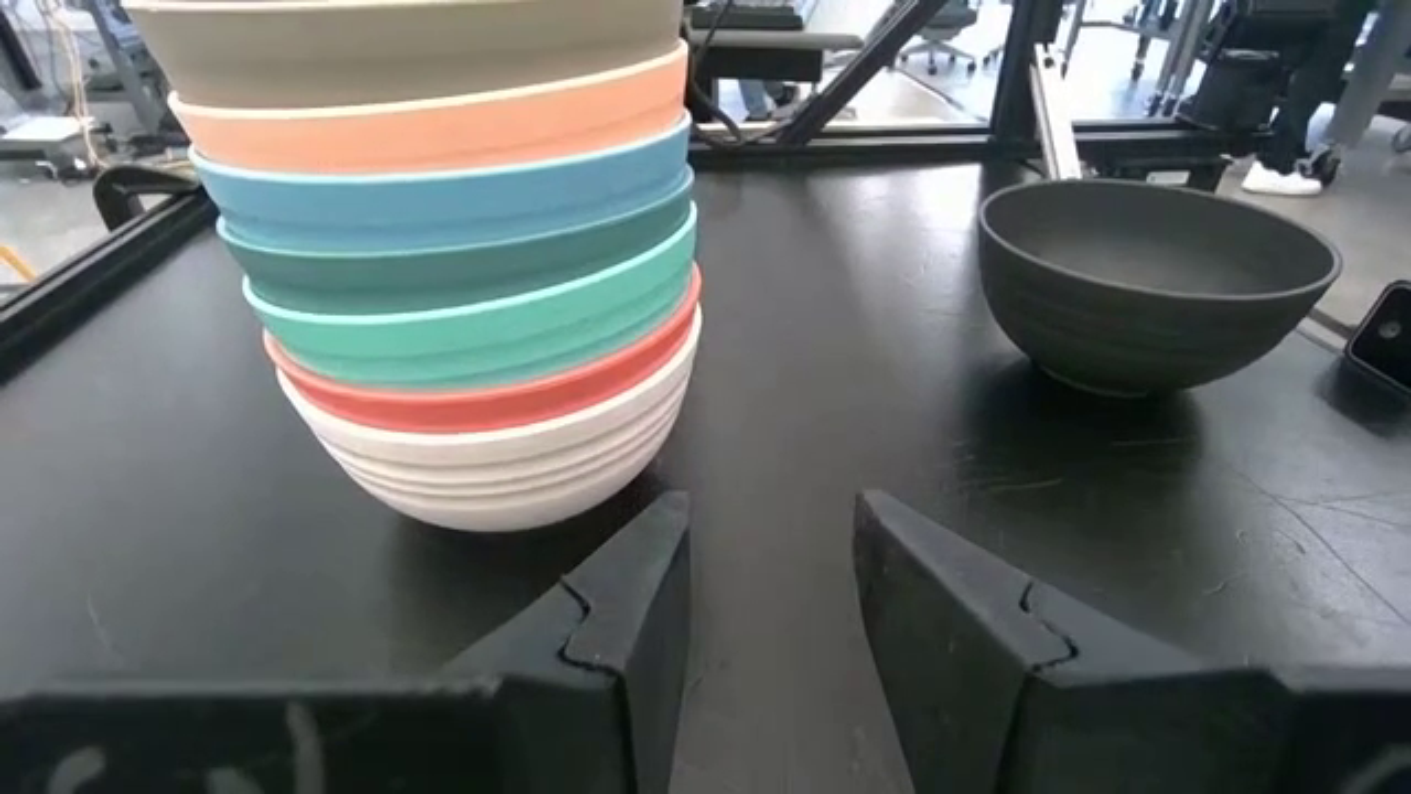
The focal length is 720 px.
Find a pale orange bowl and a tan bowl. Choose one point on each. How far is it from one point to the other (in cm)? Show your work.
Pale orange bowl: at (596, 111), depth ≈ 17.3 cm
Tan bowl: at (252, 54), depth ≈ 14.8 cm
Difference across the image ≈ 6.8 cm
Depth difference = 17.3 - 14.8 = 2.5 cm
Distance = √(difference across the image² + depth difference²) = √(6.8² + 2.5²) = 7.2 cm
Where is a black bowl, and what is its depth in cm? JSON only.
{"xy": [1158, 298], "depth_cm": 27.4}
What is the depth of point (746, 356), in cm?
38.6
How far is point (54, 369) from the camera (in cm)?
37.7
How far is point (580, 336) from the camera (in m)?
0.203
